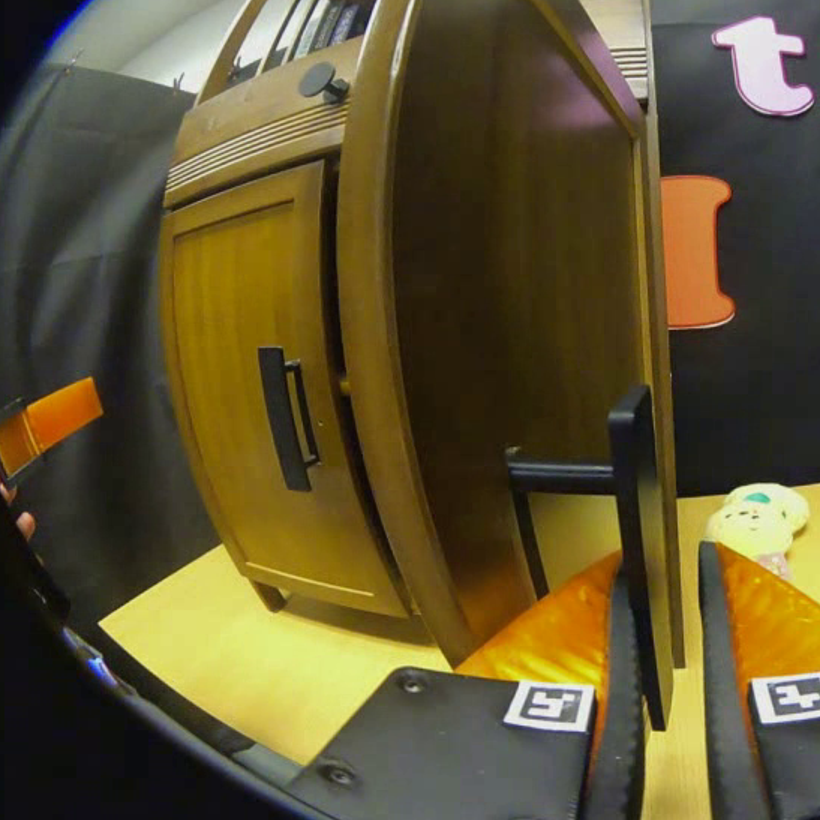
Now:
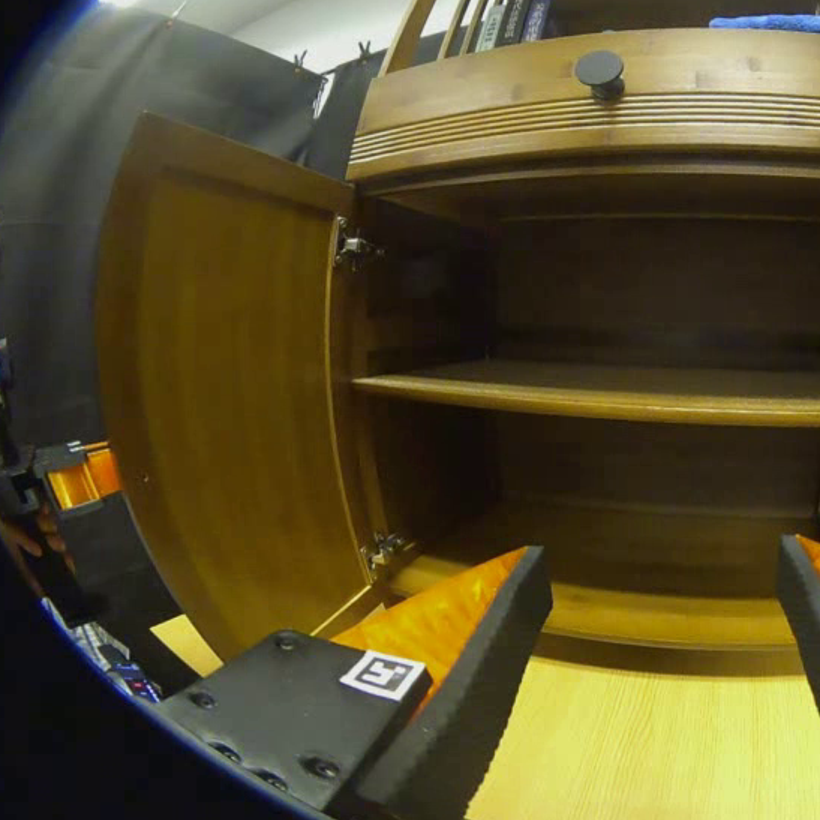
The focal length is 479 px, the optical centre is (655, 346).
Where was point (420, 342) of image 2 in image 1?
hidden
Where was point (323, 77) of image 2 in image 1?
[198, 93]
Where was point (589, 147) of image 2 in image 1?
[307, 153]
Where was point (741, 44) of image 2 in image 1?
hidden
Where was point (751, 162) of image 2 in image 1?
hidden
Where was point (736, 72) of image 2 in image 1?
hidden
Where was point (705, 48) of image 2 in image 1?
hidden
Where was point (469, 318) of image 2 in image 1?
hidden
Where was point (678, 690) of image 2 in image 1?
hidden
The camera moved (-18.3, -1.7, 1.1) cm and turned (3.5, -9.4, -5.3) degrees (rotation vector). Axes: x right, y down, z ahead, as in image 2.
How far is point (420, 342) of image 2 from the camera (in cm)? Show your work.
Match in image 1: hidden, so can't triangulate
Depth by eye ≈ 58.3 cm
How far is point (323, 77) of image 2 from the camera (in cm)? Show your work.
Match in image 1: (198, 93)
Lens distortion: too large to triangulate
Depth by eye ≈ 111.3 cm
